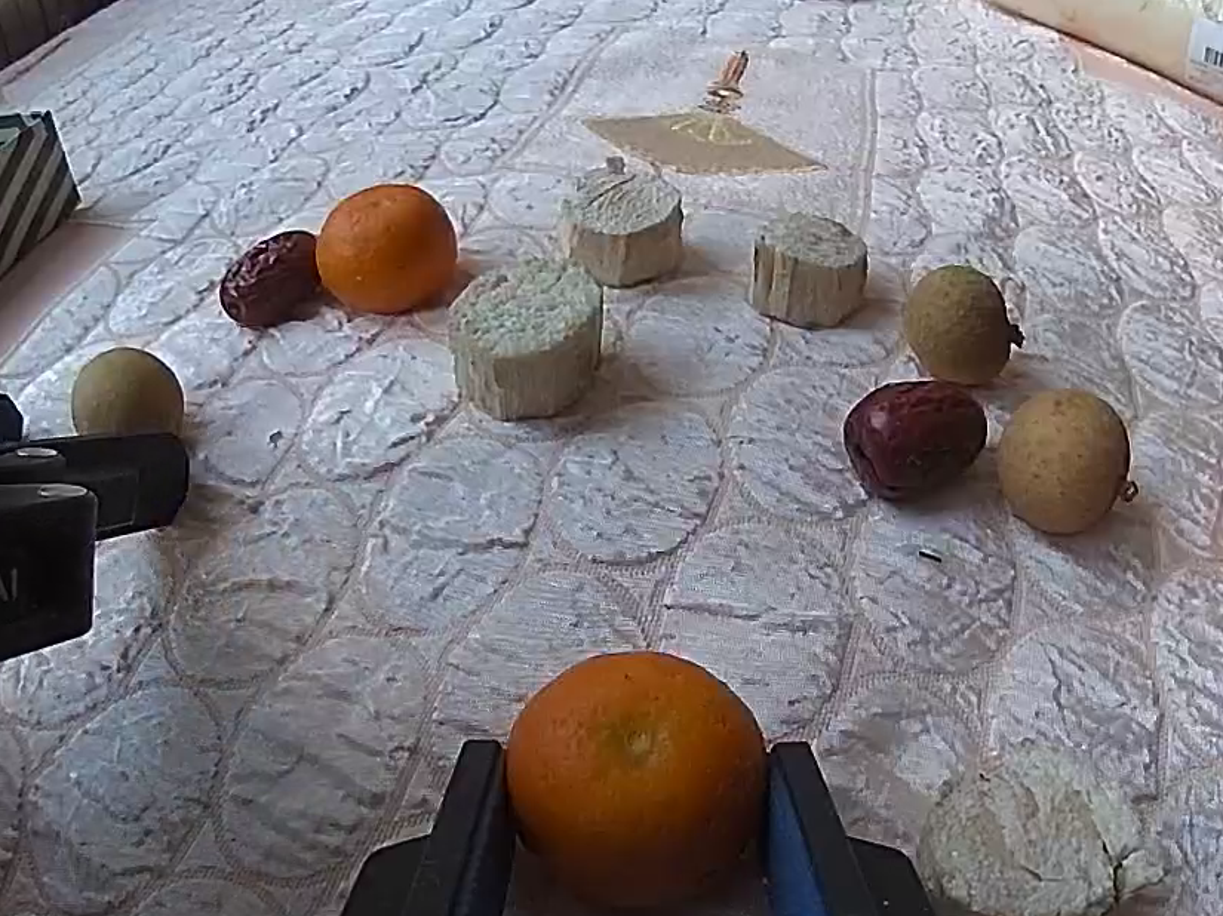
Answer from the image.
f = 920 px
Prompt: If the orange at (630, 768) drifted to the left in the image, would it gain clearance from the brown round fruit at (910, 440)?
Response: yes

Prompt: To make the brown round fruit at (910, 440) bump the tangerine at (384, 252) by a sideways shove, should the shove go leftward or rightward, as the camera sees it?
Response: leftward

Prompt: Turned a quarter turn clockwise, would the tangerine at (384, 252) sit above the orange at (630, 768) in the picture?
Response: yes

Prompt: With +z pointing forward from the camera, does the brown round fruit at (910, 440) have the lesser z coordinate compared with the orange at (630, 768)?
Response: no

